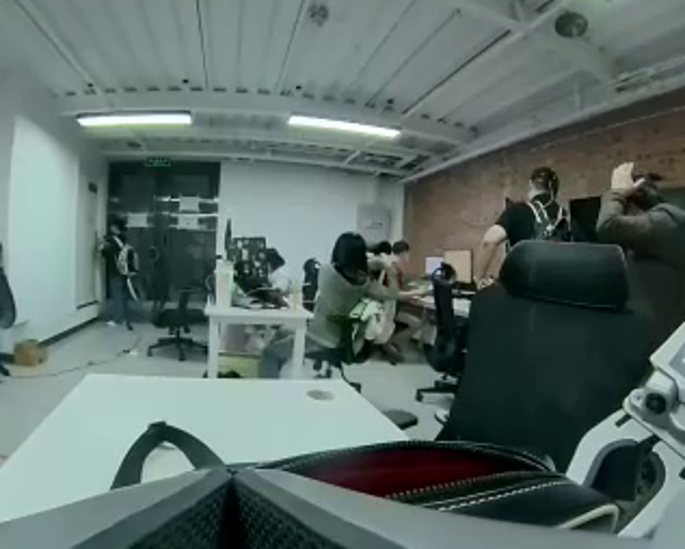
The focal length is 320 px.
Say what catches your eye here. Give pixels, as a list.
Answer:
- bag [478,496]

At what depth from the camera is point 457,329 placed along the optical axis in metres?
2.537

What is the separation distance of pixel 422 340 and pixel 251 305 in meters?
2.930

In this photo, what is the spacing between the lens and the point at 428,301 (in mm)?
3609

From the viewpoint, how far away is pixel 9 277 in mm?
1873

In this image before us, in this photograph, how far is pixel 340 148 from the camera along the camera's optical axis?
4429 millimetres

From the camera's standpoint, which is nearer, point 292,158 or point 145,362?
point 145,362

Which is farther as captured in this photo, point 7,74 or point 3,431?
point 7,74

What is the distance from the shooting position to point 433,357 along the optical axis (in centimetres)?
261.0

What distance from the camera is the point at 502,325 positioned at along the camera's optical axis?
0.981 metres

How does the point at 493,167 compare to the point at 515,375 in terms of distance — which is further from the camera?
the point at 493,167

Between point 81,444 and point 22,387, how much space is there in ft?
7.782

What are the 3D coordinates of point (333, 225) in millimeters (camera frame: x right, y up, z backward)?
(-116, 738, -5080)

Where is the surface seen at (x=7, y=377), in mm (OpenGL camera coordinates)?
(-2594, -794, -1595)

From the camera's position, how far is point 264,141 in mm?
4465

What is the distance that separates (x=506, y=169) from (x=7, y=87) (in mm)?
5181

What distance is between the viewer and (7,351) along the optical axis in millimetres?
1852

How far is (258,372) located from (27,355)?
7.075 ft
